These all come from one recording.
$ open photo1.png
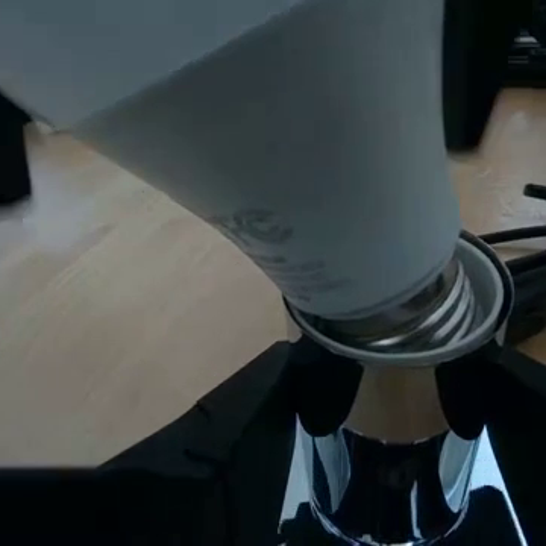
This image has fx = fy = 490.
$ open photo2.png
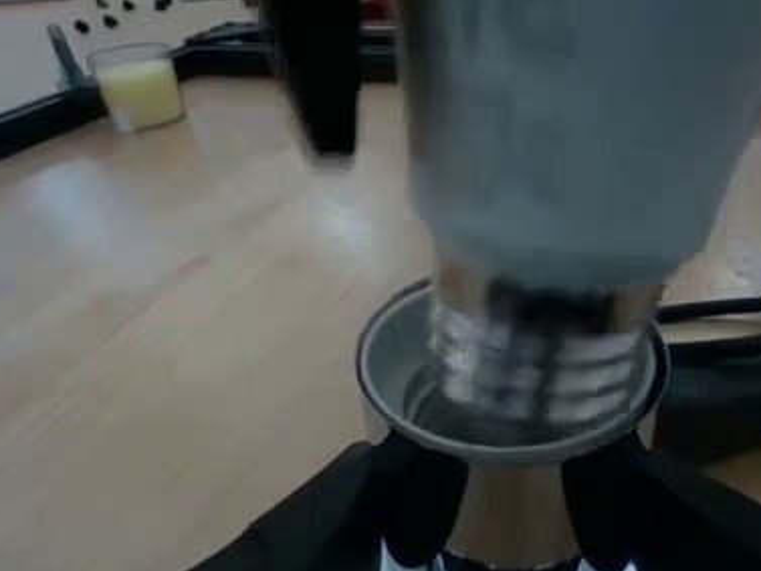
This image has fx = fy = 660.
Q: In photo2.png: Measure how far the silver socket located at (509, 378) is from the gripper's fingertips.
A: 1.5 in
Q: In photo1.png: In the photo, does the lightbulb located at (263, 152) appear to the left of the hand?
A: Yes
